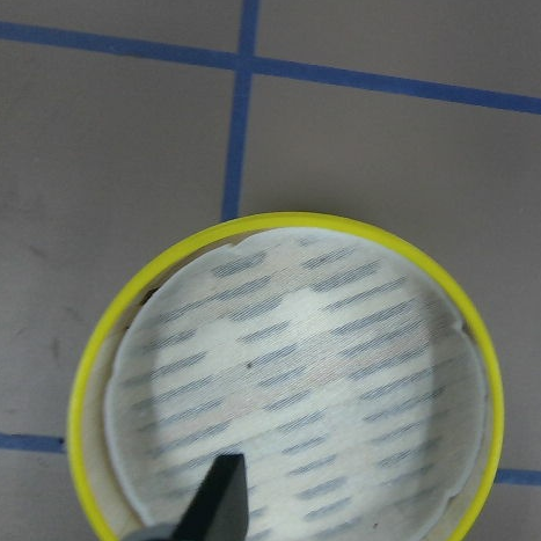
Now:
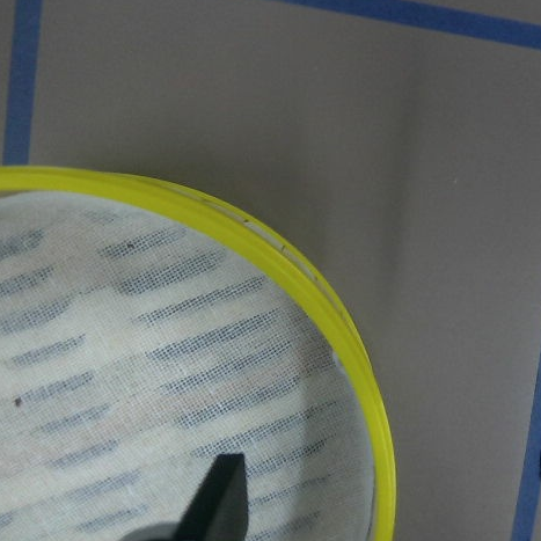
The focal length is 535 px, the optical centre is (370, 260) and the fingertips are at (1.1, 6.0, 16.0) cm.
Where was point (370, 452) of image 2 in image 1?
[482, 388]
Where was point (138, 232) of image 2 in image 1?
[329, 250]
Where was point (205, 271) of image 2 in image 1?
[370, 275]
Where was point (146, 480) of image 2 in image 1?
[330, 416]
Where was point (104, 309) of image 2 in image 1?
[304, 302]
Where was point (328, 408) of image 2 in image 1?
[448, 363]
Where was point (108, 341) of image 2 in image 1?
[306, 323]
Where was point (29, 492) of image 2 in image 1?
[253, 428]
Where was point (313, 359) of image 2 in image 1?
[438, 331]
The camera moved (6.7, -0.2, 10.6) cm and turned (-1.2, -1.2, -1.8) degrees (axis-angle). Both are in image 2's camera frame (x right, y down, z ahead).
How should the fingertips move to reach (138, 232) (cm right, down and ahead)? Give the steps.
Match in image 1: (329, 250)
Lens distortion: small
With the camera's turn undone = (329, 250) rotated by (1.2, 1.2, 1.8) degrees = (341, 238)
Shift in x = 341 - 138 = 203 px
Pixels from centre = 341 - 370 = -29 px
Depth = (focal length * move right - pixels from centre * move ahead) / shift = (535 * 6.7 - (-29) * 10.6) / 203 = (3584.5 - (-307.4)) / 203 = 3891.9 / 203 = 19.2 cm
Right of the camera = (x - centre x) * depth / focal length = (138 - 370) * 19.2 / 535 = -8.3 cm
Down from the camera = (y - centre y) * depth / focal length = (232 - 260) * 19.2 / 535 = -1.0 cm
Offset = (right, down, depth) - fingertips = (-8.3, -1.0, 19.2) - (1.1, 6.0, 16.0) = (-9.4, -7.0, 3.2) cm
Is that point where the fingertips would close? no
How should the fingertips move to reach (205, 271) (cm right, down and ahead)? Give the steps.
Match in image 1: (370, 275)
Lens distortion: small
With the camera's turn undone = (370, 275) rotated by (1.2, 1.2, 1.8) degrees = (381, 264)
Shift in x = 381 - 205 = 176 px
Pixels from centre = 381 - 370 = 11 px
Depth = (focal length * move right - pixels from centre * move ahead) / shift = (535 * 6.7 - 11 * 10.6) / 176 = (3584.5 - 116.6) / 176 = 3467.9 / 176 = 19.7 cm
Right of the camera = (x - centre x) * depth / focal length = (205 - 370) * 19.7 / 535 = -6.1 cm
Down from the camera = (y - centre y) * depth / focal length = (271 - 260) * 19.7 / 535 = 0.4 cm
Offset = (right, down, depth) - fingertips = (-6.1, 0.4, 19.7) - (1.1, 6.0, 16.0) = (-7.2, -5.6, 3.7) cm
Is that point where the fingertips would close? no
